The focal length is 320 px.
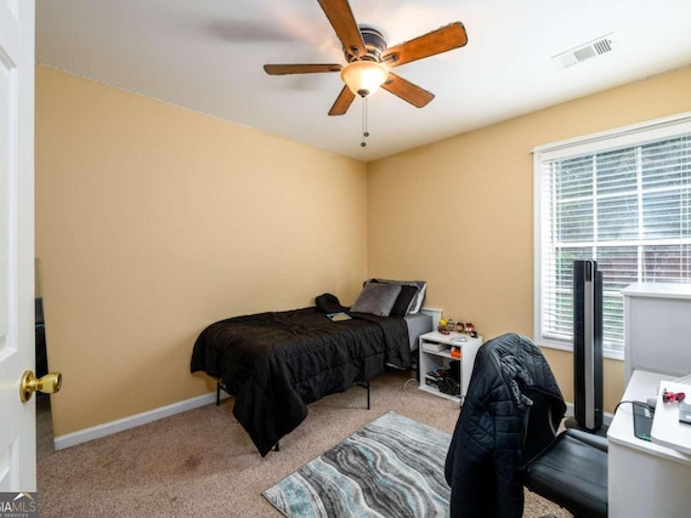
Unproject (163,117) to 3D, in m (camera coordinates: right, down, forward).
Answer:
(-1.49, -1.16, 2.61)

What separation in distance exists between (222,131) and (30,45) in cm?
226

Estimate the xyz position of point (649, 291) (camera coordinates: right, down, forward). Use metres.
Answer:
(1.62, 0.17, 1.67)

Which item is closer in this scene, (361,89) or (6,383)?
(6,383)

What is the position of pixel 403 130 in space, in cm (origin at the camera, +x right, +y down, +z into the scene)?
(58, -129, 317)

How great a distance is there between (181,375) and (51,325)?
3.19 ft

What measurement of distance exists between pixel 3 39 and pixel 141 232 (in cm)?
207

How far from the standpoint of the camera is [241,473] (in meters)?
1.91

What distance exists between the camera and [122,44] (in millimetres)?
1933

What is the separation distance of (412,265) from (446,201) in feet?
2.67

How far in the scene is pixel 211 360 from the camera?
2579 mm

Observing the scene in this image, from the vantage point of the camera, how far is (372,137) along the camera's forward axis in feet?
11.1

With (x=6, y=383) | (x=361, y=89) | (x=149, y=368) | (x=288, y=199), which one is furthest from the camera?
(x=288, y=199)

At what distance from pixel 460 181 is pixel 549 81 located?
1105 millimetres

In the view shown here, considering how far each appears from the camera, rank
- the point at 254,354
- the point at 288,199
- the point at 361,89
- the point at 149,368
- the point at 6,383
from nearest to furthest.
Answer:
the point at 6,383
the point at 361,89
the point at 254,354
the point at 149,368
the point at 288,199

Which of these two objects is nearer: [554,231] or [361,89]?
[361,89]

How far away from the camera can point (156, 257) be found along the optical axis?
8.49 feet

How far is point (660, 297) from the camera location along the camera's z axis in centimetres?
165

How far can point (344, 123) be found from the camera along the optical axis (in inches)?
118

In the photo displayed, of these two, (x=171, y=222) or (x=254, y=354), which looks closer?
(x=254, y=354)

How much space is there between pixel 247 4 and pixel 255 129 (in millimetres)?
1580

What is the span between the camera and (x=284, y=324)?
280cm

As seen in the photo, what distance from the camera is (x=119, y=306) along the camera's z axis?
2418 mm
